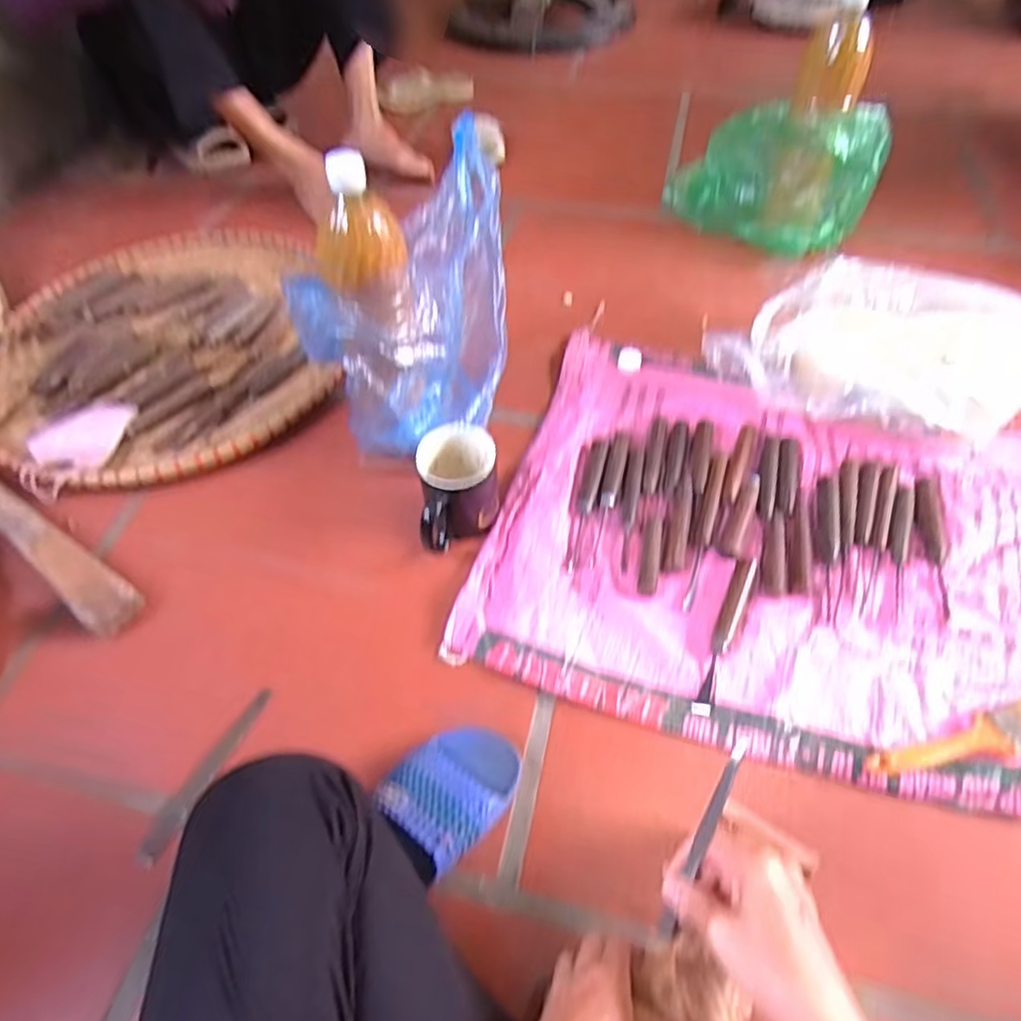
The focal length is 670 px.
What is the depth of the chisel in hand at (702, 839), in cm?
43.8
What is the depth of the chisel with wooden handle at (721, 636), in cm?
64.5
